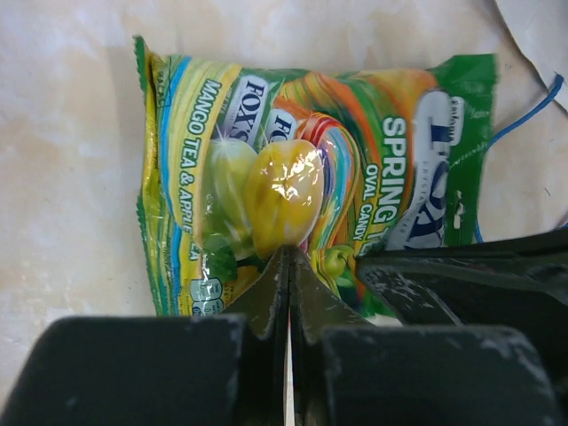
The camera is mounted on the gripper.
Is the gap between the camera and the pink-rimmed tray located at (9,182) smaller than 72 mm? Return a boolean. I can't answer that: there isn't a pink-rimmed tray in the photo.
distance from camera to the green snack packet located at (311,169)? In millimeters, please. Somewhere near 129 mm.
